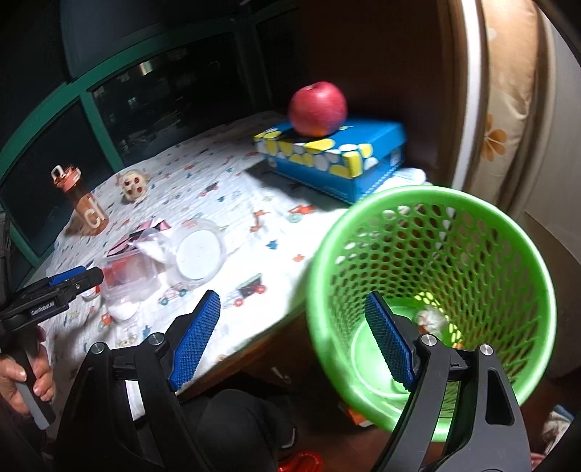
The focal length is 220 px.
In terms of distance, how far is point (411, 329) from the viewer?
78mm

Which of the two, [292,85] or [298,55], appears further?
[292,85]

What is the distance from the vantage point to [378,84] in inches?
11.67

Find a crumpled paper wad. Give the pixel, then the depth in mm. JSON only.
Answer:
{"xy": [432, 316], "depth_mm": 308}

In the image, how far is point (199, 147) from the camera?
27.07 inches

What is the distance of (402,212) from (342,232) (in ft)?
0.322

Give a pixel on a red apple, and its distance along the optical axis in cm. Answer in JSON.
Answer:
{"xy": [318, 109], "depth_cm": 26.9}

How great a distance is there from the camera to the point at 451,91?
0.685ft

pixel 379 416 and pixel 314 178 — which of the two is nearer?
pixel 379 416

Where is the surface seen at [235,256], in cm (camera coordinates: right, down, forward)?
(-7.7, 3.0, 29.6)

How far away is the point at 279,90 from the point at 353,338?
83.7 centimetres

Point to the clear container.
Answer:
[127,280]

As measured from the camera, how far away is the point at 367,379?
0.965ft

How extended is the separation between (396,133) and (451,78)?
133 mm

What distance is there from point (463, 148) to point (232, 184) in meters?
0.585

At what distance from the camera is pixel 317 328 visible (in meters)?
0.152

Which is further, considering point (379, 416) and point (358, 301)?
point (358, 301)

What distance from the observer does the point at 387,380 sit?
283 millimetres

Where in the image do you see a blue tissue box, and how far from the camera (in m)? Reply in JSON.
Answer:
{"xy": [334, 156], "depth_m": 0.265}

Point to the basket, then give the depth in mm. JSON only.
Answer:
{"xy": [399, 192], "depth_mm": 240}

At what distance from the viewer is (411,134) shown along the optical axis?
12.07 inches

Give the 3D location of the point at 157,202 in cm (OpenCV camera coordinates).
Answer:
(-33.3, -7.8, 47.6)
